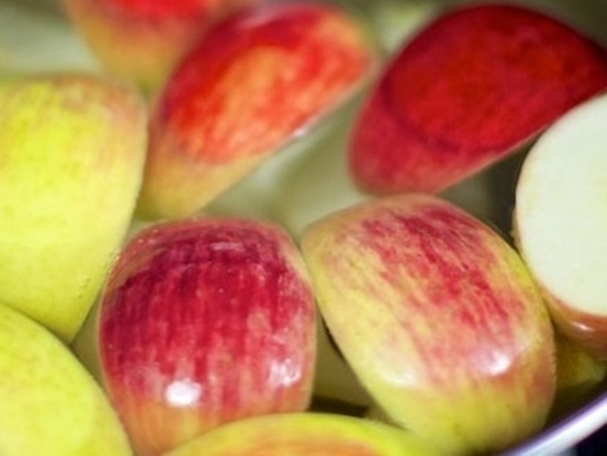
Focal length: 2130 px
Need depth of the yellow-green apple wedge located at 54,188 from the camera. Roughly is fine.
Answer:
~0.49 m
